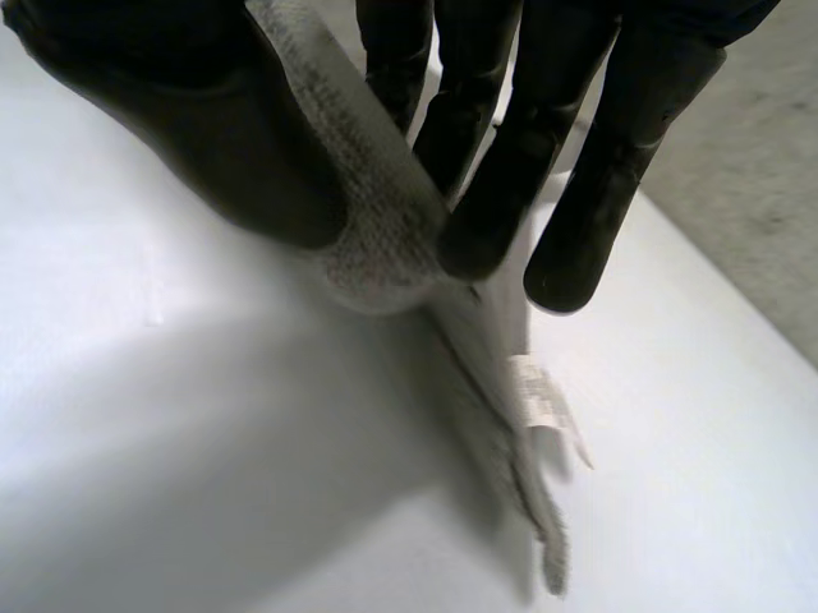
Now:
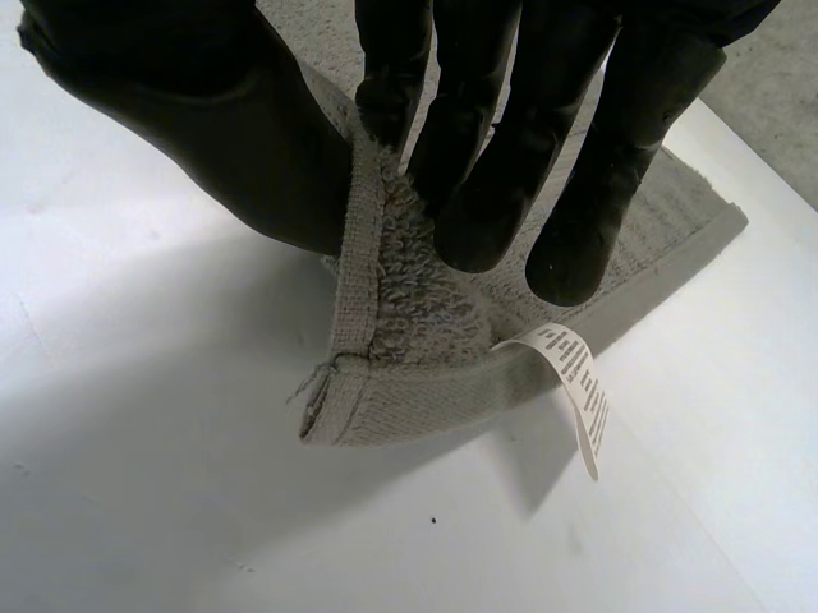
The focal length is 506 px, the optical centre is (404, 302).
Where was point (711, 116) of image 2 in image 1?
[668, 227]
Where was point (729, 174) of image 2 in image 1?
[686, 293]
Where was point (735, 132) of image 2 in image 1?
[691, 242]
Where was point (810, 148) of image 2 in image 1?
[762, 264]
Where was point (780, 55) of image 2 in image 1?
[729, 176]
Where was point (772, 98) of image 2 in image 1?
[724, 214]
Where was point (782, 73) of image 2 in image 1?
[732, 192]
